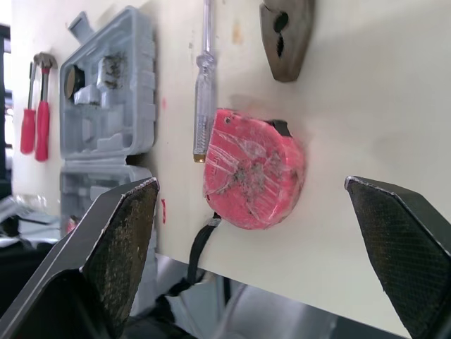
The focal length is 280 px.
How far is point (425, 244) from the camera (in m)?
0.061
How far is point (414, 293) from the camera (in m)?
0.065
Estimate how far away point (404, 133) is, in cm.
10.5
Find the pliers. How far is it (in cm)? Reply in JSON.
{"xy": [285, 36], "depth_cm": 12.9}
